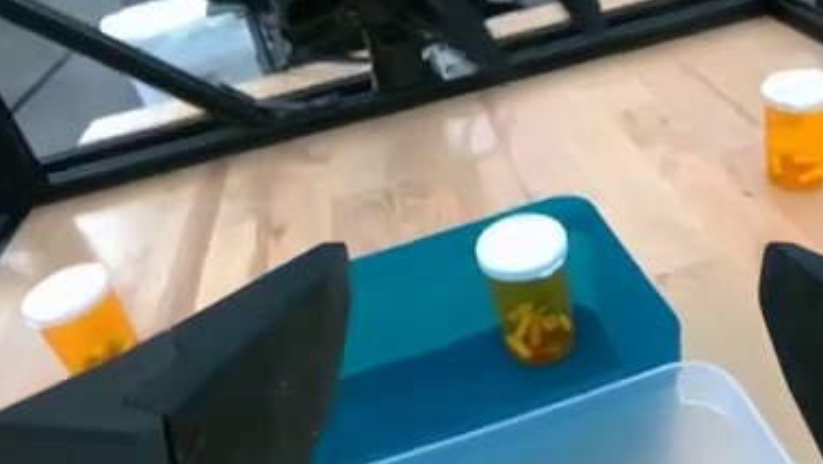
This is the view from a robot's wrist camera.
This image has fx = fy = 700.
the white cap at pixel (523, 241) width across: 4.4 centimeters.
